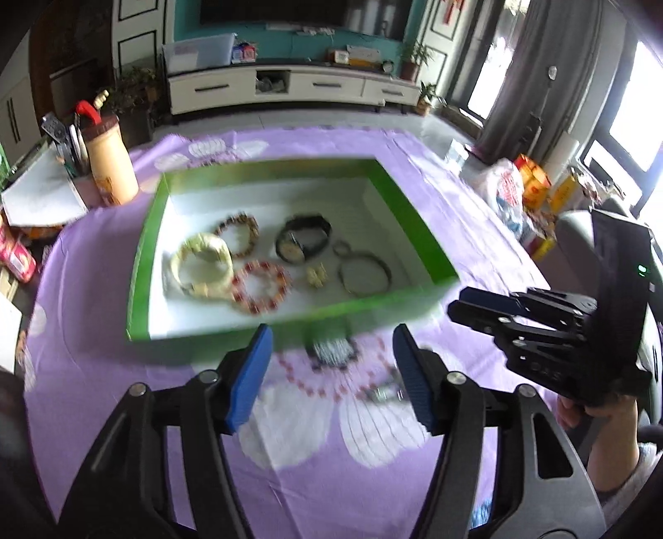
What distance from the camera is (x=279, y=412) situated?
0.606 ft

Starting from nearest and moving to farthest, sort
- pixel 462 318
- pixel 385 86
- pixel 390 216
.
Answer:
1. pixel 462 318
2. pixel 390 216
3. pixel 385 86

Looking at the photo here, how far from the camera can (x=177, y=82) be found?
109.9 cm

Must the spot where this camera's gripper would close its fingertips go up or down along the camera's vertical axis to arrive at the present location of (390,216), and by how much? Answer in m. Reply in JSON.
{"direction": "up", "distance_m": 0.093}

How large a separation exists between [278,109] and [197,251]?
6.011 ft

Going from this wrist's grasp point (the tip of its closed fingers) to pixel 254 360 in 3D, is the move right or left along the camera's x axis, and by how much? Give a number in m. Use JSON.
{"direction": "left", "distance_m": 0.030}

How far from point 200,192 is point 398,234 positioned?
249 mm

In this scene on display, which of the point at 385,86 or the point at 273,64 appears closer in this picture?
the point at 273,64

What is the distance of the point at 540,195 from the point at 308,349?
1520mm

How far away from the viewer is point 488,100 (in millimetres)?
2002

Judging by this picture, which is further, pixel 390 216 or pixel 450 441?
pixel 390 216

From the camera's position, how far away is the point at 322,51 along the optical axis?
1539 millimetres

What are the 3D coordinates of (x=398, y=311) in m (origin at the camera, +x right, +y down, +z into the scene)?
(0.059, 0.043, 0.216)

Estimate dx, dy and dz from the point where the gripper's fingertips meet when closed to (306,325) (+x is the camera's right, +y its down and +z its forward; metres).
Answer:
(-0.018, 0.010, 0.048)

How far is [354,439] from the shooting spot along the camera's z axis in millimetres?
180

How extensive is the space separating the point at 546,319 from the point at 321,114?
1.946 metres

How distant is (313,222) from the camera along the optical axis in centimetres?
31.0

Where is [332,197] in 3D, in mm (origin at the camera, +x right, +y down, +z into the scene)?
(2, -93, 352)

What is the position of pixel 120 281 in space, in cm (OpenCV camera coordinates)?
(-24.6, 2.2, 22.1)

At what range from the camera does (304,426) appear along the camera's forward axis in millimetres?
181

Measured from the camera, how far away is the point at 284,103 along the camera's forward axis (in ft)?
5.260

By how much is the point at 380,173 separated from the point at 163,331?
0.310m

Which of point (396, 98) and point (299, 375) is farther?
point (396, 98)

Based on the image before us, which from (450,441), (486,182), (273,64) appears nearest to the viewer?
(450,441)

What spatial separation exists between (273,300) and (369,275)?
110 mm

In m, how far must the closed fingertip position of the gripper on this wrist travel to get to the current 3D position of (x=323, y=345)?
0.107

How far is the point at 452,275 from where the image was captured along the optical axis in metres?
0.216
